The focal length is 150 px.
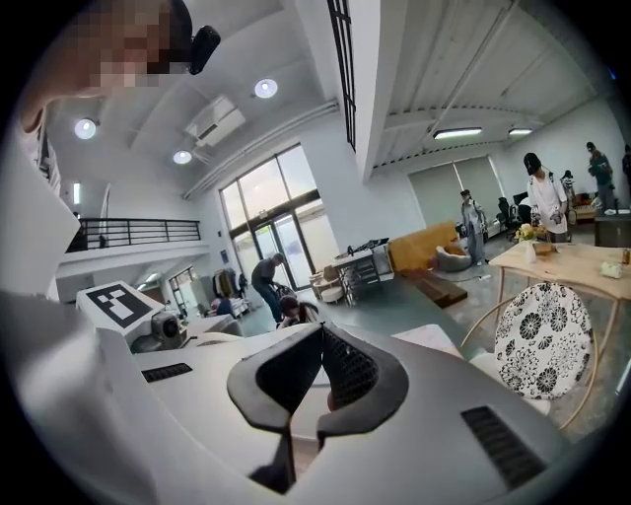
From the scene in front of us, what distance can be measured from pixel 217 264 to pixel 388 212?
533.5cm

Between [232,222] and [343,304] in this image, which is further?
[232,222]

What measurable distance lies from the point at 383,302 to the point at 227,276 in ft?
13.33

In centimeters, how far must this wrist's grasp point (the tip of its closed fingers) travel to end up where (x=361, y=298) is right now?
256.7

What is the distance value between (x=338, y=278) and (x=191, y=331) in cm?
230.1

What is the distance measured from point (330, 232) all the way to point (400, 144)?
257.8cm

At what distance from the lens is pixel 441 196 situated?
10.131 feet

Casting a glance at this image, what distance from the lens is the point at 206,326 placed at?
1.13m

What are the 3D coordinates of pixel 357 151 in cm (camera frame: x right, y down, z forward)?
(70.1, -191.2, 248.6)

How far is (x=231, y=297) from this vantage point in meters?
3.86

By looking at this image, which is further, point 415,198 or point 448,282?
point 415,198

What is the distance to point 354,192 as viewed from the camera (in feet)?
11.34

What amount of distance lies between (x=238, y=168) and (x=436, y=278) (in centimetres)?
577.9

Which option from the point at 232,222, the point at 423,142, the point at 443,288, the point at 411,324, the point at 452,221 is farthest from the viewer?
the point at 232,222

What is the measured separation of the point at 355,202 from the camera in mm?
3479

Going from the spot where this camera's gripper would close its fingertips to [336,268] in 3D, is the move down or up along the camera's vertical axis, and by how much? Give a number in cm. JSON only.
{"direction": "down", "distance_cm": 21.7}

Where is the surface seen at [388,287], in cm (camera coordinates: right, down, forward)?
(123.1, 64.2, 251.4)

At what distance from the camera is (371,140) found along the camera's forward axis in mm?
1677

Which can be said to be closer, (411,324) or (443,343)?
(443,343)

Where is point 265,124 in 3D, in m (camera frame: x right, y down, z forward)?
(-1.521, -3.534, 3.270)

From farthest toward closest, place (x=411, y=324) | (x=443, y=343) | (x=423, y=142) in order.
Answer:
(x=423, y=142) → (x=411, y=324) → (x=443, y=343)

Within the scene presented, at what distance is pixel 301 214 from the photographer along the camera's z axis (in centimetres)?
403.9

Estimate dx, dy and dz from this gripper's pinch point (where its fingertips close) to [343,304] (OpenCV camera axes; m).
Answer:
(0.404, 0.848, 2.363)

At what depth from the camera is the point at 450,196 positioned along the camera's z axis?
119.08 inches

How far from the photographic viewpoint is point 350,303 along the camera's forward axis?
2.41 meters

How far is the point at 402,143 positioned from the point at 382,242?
6.630ft

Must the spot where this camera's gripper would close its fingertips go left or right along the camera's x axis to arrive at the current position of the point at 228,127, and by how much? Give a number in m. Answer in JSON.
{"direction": "left", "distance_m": 2.418}
